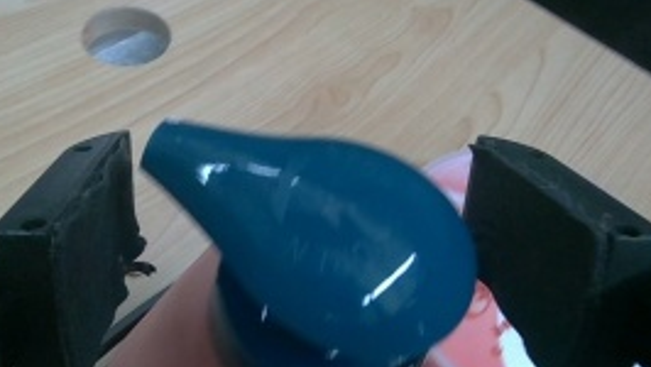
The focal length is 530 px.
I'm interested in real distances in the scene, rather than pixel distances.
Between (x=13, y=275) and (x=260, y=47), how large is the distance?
0.26 metres

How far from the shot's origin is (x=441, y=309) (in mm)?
78

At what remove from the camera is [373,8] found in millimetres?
349

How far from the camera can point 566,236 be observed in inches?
3.24

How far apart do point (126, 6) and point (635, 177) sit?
30.5 cm

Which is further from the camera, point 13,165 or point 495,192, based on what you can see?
point 13,165

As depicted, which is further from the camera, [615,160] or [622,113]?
[622,113]

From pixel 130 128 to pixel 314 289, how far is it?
0.674ft

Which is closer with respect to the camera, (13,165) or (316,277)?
(316,277)

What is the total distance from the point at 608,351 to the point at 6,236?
0.274 ft

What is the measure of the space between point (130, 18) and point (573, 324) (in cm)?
28.9

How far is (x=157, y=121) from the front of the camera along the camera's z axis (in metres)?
0.26

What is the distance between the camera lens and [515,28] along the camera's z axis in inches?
14.69

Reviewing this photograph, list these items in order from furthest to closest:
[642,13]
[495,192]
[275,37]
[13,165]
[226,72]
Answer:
[642,13], [275,37], [226,72], [13,165], [495,192]

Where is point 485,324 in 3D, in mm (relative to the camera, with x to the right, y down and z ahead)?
(44, 39, 159)

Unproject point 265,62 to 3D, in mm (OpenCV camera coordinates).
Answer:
(-35, -69, 298)

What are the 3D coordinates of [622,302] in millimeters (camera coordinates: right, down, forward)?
(40, 16, 79)

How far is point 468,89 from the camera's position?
1.072 ft

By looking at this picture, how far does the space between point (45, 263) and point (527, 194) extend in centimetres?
7.3

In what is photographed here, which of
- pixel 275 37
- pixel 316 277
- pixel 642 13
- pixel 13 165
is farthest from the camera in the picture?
pixel 642 13

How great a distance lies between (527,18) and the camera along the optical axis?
38.3 cm

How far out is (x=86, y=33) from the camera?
28.2cm

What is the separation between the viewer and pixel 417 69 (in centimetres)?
32.5
